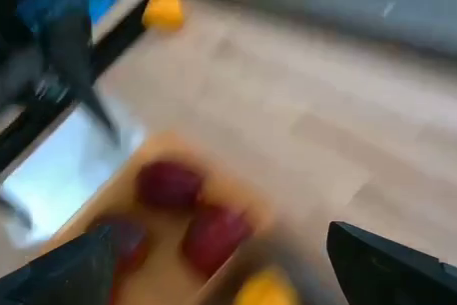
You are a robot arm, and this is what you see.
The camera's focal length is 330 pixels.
1. would 70 mm of forward travel leave the gripper short of the dark red apple at 220,228
Format: JSON
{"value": true}
